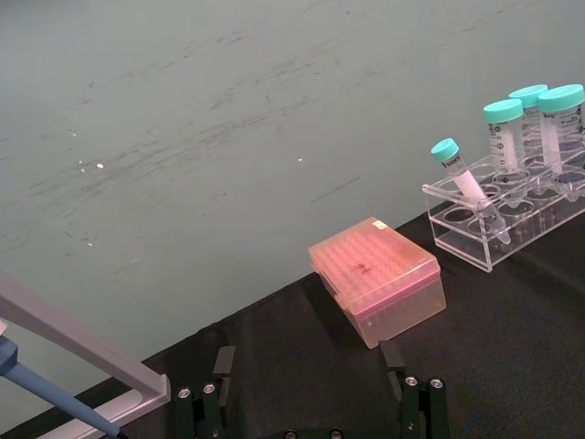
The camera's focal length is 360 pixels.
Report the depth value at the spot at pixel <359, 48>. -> 669 millimeters
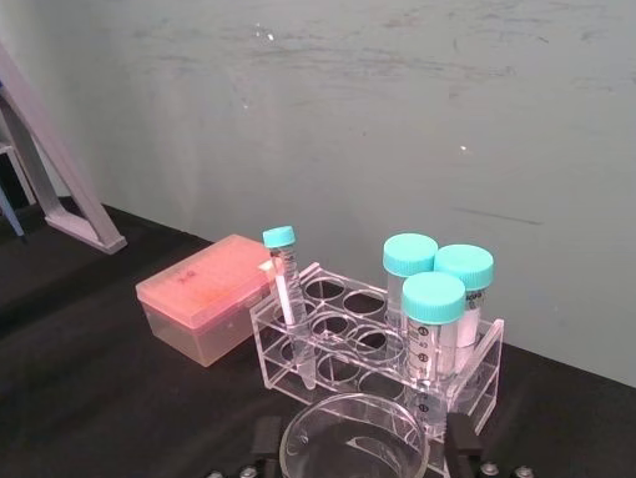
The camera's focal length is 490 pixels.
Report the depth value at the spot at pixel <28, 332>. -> 481 millimeters
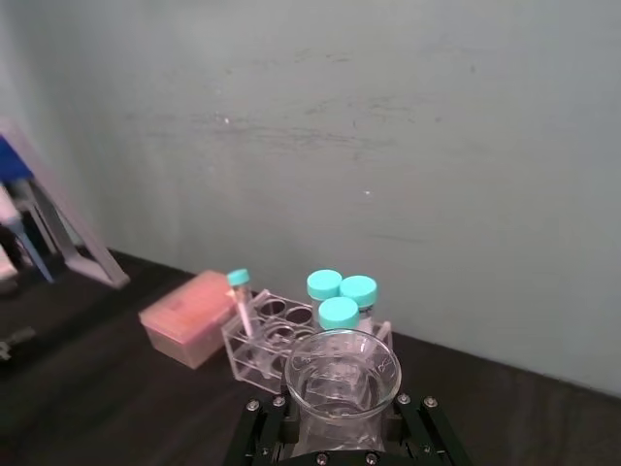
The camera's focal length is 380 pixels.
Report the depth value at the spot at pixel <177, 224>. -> 1122 millimeters
